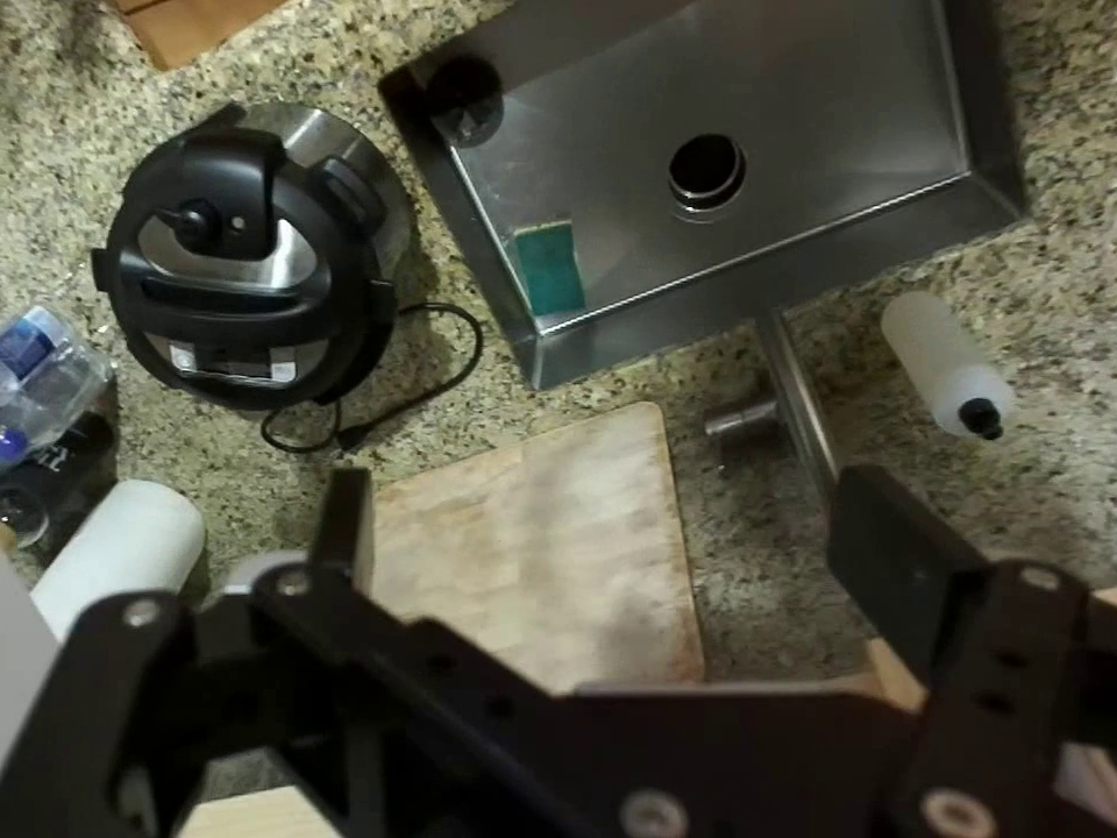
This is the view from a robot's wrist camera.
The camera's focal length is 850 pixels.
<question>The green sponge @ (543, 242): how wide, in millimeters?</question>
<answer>It measures about 70 millimeters.</answer>
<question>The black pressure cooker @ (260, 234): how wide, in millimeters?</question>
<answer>It measures about 232 millimeters.</answer>
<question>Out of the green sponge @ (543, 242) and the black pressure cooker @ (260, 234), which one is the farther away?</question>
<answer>The green sponge lies farther out.</answer>
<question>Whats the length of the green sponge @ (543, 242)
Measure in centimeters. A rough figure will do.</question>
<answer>Best guess, 11 centimeters.</answer>
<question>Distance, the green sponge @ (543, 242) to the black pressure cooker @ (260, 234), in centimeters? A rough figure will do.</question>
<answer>approx 47 centimeters</answer>
